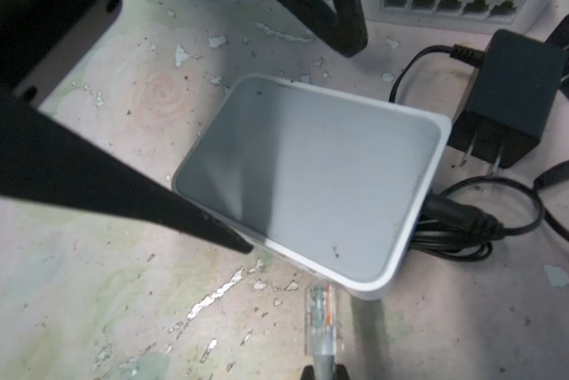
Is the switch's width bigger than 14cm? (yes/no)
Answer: No.
